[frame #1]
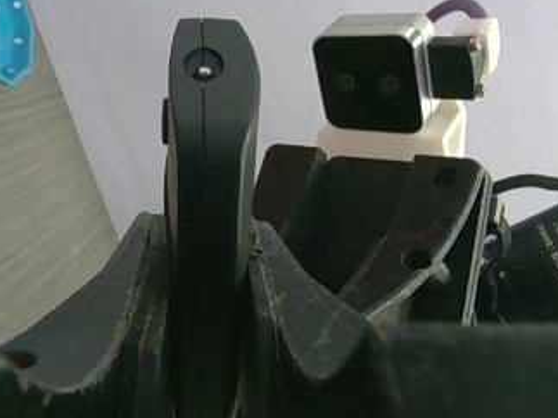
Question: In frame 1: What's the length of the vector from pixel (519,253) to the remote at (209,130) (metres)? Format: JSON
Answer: {"answer_m": 0.223}

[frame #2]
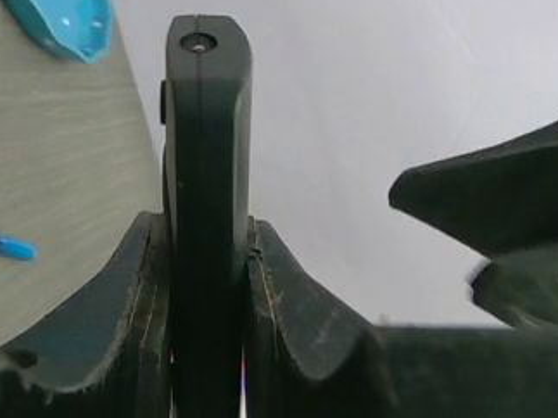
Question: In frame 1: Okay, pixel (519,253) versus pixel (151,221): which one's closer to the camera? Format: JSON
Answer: {"answer": "pixel (151,221)"}

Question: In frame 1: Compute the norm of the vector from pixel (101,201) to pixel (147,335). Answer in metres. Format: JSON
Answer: {"answer_m": 0.670}

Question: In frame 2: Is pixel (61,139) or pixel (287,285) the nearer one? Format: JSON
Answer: {"answer": "pixel (287,285)"}

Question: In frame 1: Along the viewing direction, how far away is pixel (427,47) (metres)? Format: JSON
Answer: {"answer_m": 0.249}

